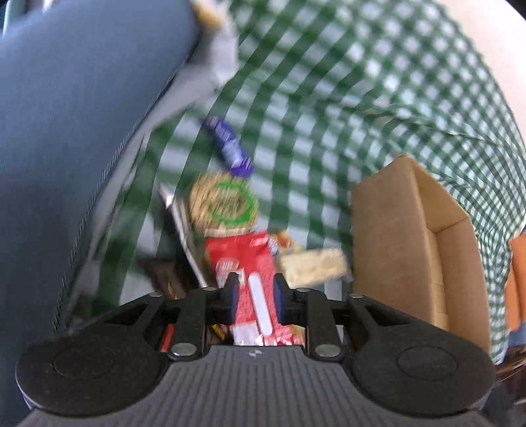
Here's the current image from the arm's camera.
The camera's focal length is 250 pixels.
Q1. For someone facing the camera, would it be right to tell them the purple packet at pixel <230, 146> is on their left compared to the pale yellow bar?
A) no
B) yes
A1. A) no

Q2. From the camera's view, is the claim 'the purple packet at pixel <230, 146> is not left of the pale yellow bar' mistaken?
A) yes
B) no
A2. A) yes

Q3. To shove the open cardboard box at pixel <423, 249> toward the middle of the image, which side of it do you press on, left or right?
A) right
B) left
A3. A) right

